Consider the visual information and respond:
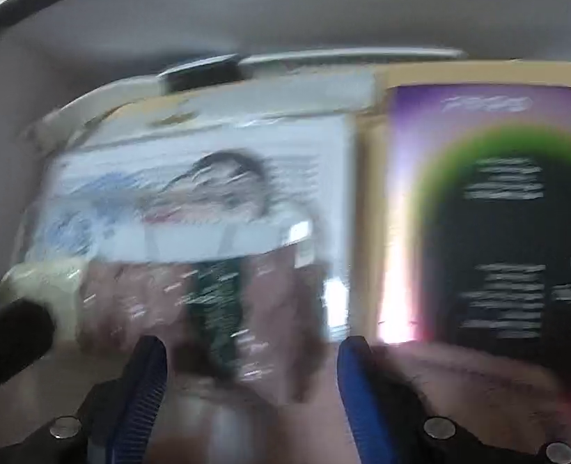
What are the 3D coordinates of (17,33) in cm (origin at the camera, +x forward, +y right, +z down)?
(17.6, -13.9, -10.6)

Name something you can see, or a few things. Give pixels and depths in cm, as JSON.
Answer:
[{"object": "purple card pack", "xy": [521, 259], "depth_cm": 11.8}, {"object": "brown foil sachet", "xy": [214, 308], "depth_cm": 13.2}]

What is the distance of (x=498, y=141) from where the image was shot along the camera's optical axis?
0.422ft

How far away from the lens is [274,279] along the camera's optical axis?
13.6 centimetres

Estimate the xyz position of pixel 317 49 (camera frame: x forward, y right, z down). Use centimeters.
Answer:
(19.4, 1.7, -8.8)

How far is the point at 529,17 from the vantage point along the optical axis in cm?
14.5

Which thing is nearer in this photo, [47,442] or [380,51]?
[47,442]

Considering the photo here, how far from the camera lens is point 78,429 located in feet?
0.227

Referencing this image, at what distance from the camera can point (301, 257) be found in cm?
14.3

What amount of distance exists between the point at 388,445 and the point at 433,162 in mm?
93

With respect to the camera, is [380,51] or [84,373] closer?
[84,373]

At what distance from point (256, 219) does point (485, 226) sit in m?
0.078

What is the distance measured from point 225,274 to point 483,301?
0.082 meters

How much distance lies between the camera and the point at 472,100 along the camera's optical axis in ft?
0.443

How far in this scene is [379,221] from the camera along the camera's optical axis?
0.139 m

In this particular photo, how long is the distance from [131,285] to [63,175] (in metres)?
0.102

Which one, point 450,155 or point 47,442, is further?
point 450,155

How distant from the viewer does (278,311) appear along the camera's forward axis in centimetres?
13.2
